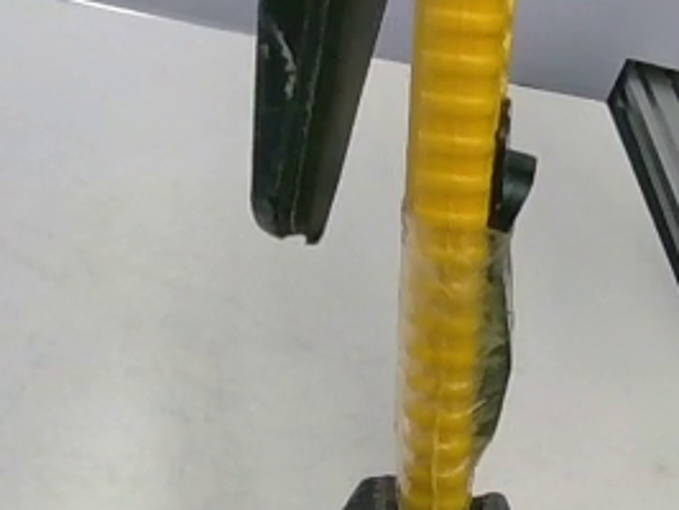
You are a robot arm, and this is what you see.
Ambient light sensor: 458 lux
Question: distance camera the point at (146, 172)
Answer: Around 22.8 inches.

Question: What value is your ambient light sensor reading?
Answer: 458 lux

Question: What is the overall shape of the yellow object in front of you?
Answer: long and narrow

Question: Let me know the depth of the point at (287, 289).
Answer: 21.4 inches from the camera.

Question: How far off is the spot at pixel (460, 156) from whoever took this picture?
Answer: Around 4.0 inches.

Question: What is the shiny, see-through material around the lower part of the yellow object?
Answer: clear plastic or tape

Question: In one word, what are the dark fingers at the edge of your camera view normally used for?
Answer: grasping

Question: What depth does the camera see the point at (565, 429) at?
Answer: Somewhere near 20.5 inches.

